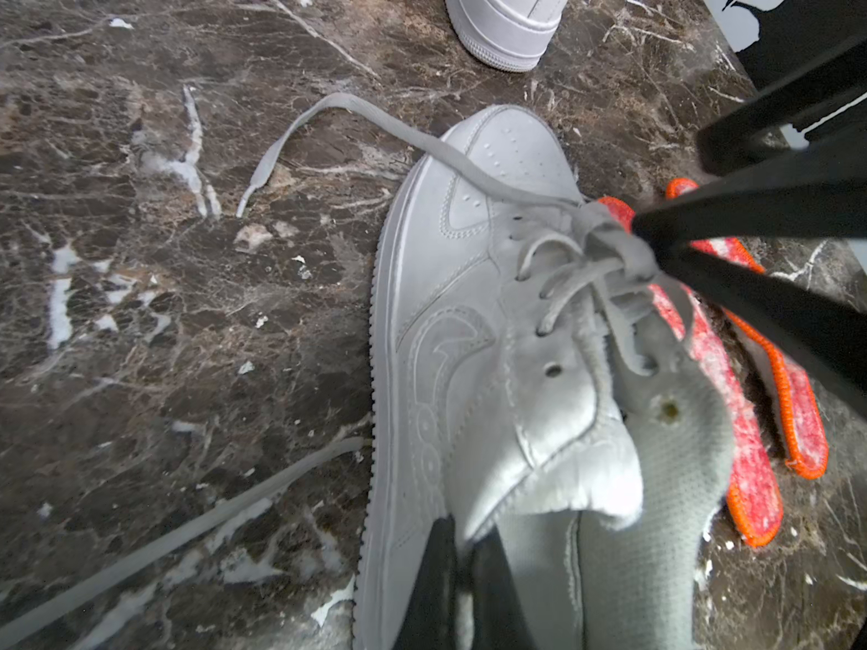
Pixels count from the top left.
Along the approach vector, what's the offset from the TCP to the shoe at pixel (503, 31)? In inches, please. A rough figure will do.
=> 10 inches.
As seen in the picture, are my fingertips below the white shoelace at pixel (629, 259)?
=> Yes.
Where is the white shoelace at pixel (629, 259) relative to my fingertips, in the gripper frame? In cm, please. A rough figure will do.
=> Right 5 centimeters / up 6 centimeters / forward 3 centimeters.
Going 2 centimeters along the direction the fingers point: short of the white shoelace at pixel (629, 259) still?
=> Yes.
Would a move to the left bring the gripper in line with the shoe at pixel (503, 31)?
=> No.
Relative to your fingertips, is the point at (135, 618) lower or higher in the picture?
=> Lower.
